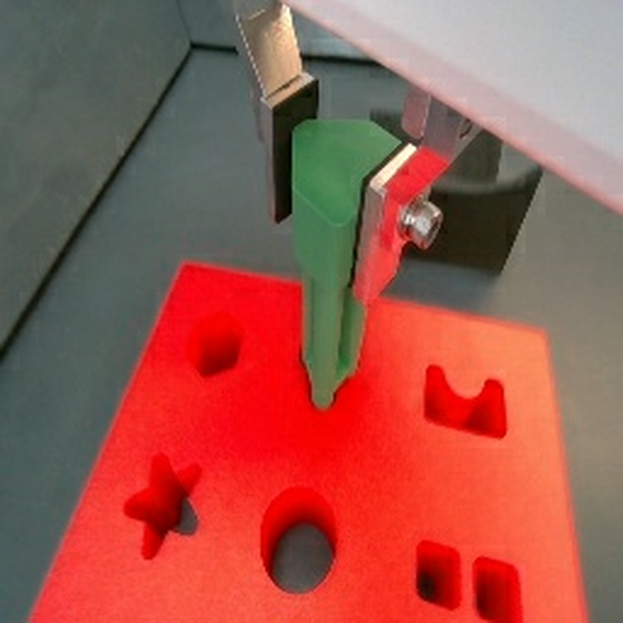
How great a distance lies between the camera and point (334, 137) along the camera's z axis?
131mm

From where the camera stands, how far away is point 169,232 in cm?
34.3

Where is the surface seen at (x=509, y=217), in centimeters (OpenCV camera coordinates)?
(14.7, -5.2, 27.1)

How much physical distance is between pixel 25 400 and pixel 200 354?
0.141 metres

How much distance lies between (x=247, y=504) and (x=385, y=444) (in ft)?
0.235

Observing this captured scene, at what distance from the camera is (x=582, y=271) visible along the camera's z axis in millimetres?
298

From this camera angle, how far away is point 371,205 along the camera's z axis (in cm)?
11.5

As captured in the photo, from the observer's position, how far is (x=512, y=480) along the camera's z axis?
7.10 inches

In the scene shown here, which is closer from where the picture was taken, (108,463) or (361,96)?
(108,463)

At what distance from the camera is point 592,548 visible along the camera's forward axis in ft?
0.683

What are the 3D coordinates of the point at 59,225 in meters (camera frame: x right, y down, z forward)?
(-0.215, -0.059, 0.332)

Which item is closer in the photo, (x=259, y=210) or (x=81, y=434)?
(x=81, y=434)

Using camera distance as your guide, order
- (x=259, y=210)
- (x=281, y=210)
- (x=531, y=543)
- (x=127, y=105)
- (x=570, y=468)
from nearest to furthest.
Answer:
1. (x=281, y=210)
2. (x=531, y=543)
3. (x=570, y=468)
4. (x=259, y=210)
5. (x=127, y=105)

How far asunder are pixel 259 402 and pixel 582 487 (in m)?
0.194

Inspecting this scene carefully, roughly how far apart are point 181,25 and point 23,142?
0.253 metres

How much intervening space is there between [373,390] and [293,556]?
8.3cm

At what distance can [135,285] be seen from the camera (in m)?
0.315

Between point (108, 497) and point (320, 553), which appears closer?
point (108, 497)

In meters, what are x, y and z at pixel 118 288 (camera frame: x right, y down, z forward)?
(-0.155, -0.016, 0.315)

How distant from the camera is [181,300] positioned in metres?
0.240

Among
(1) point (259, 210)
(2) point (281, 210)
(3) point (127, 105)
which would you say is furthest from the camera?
(3) point (127, 105)

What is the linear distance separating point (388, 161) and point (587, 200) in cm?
31.3

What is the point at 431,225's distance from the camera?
0.360ft
